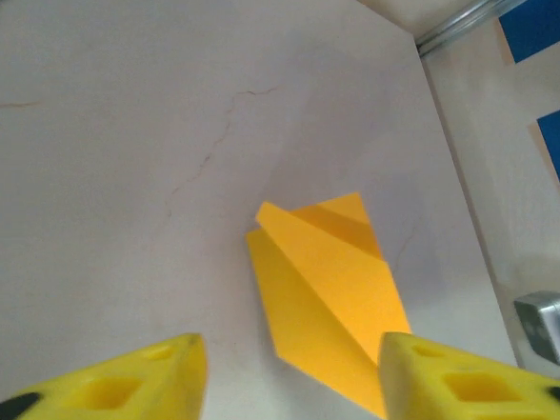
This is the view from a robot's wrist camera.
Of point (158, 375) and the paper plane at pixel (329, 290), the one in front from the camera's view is point (158, 375).
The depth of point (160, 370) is 0.071 m.
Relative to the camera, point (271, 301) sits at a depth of 0.293 m.
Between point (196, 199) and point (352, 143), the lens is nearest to point (196, 199).
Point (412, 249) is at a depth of 0.484 m.
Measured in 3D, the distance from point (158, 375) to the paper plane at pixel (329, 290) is 0.197 m.
